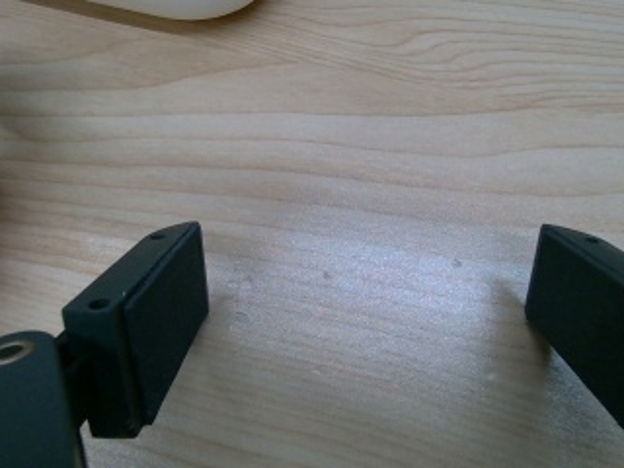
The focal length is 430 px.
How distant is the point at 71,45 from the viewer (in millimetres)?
147

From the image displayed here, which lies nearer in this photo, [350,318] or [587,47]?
[350,318]

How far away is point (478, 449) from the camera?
8.5 centimetres

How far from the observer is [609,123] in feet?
0.403

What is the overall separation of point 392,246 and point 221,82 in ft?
0.252

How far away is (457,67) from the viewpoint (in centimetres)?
13.6

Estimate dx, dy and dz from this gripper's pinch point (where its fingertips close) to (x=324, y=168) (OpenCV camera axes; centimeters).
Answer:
(-1.1, -2.5, 0.7)

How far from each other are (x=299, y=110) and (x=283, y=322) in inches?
2.60

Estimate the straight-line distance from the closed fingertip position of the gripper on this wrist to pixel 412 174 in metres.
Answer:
0.027

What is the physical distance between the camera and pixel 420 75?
135mm

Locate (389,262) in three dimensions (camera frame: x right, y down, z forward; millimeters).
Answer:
(19, 7, 105)

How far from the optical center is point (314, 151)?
0.122m

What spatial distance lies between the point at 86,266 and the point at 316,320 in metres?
0.059

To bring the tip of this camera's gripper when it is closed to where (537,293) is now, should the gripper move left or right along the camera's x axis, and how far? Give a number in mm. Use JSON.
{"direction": "right", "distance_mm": 33}

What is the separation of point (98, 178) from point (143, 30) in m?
0.063

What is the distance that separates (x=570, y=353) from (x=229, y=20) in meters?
0.145

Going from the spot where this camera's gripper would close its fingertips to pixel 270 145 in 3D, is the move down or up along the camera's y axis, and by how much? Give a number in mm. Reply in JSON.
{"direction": "up", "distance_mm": 32}

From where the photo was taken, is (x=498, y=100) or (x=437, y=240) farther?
(x=498, y=100)

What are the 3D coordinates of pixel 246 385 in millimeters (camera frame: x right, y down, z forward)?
(-14, 33, 93)

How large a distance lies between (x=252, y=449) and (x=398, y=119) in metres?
0.096

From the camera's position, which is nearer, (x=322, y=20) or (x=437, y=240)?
(x=437, y=240)

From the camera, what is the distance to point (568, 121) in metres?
0.124

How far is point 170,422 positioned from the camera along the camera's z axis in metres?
0.090

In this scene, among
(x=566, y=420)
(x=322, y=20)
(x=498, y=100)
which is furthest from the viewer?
(x=322, y=20)

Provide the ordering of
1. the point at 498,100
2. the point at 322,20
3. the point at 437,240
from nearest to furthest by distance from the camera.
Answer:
the point at 437,240 → the point at 498,100 → the point at 322,20

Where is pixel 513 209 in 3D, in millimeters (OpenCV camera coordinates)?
(54, -7, 110)

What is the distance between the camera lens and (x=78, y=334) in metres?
0.056
